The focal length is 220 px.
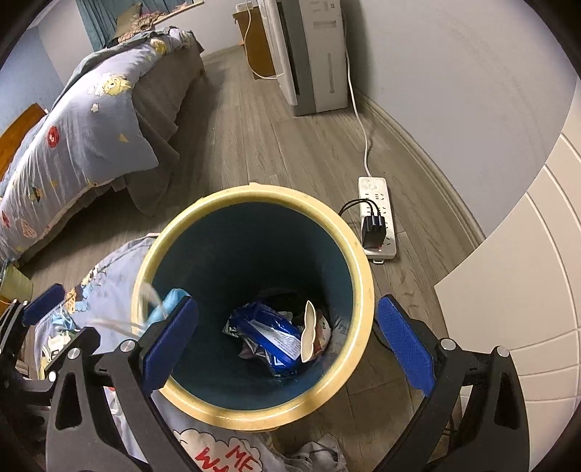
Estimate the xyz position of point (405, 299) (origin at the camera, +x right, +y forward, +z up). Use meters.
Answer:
(0.245, 0.408, -0.128)

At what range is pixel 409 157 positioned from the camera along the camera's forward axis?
0.569m

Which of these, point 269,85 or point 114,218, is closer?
point 114,218

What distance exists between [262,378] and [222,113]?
1103 millimetres

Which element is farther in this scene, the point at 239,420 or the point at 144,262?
the point at 144,262

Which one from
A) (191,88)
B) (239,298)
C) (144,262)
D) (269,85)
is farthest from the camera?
(191,88)

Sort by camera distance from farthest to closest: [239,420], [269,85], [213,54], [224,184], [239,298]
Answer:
1. [213,54]
2. [269,85]
3. [224,184]
4. [239,298]
5. [239,420]

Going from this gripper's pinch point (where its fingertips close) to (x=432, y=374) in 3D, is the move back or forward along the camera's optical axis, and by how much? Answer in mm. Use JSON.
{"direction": "back", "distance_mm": 75}

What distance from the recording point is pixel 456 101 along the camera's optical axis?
0.997 ft

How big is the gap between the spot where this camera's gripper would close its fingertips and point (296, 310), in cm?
29.6

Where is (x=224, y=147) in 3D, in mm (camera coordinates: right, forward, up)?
(-240, 777, 341)

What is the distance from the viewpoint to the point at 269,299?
424 millimetres

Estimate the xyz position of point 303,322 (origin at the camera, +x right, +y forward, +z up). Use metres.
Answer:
(0.029, 0.388, -0.155)

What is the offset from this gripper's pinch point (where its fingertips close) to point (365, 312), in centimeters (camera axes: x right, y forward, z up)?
(6.3, 4.0, -2.5)

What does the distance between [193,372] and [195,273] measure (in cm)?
13.8

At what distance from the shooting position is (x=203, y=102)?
3.623 feet

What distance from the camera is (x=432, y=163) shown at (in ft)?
1.578

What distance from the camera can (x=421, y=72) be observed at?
36.0cm

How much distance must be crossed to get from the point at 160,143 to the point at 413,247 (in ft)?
2.576

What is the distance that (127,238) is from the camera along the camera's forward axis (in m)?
0.638

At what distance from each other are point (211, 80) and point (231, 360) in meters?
1.834

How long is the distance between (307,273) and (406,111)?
0.547m

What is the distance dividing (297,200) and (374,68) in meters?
0.673

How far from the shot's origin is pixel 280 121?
0.807 meters

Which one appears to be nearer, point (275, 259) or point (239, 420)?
point (239, 420)

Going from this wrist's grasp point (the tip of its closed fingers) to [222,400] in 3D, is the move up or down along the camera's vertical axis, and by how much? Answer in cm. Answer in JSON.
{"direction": "down", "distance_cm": 12.9}

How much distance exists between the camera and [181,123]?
1004 mm
